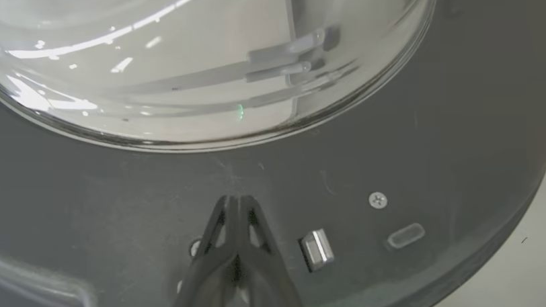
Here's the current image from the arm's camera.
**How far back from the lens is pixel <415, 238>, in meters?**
Close to 0.145 m.

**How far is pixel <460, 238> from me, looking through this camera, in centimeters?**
About 14.8 cm from the camera.

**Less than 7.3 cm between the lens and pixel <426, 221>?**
no

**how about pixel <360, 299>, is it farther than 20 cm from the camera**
no

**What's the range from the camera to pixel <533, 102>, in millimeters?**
It's about 185 mm away.

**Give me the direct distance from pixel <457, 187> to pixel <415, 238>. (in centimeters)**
I get 3.2 cm.

